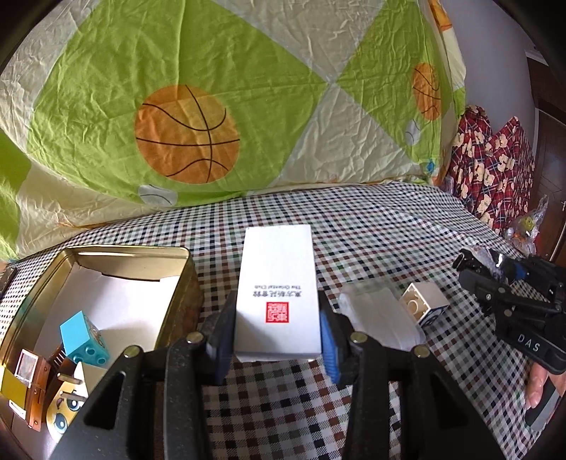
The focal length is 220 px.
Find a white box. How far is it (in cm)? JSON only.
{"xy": [278, 287], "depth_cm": 10.6}
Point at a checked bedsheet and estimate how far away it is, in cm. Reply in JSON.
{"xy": [371, 234], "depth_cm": 29.1}
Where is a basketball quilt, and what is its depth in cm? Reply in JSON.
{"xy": [184, 106], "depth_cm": 23.8}
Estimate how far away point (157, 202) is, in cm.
32.3
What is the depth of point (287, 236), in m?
0.125
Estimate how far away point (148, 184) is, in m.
0.287
